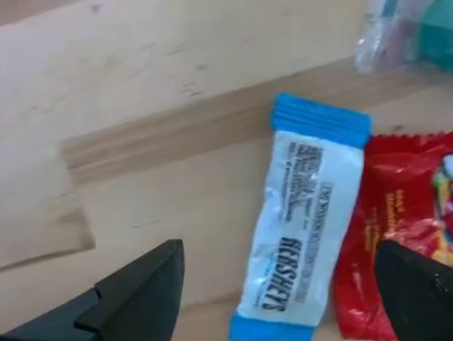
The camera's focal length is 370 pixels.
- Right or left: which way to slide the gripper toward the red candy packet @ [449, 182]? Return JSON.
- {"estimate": "right"}
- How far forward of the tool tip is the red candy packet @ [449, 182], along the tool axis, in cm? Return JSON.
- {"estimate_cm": 2.2}
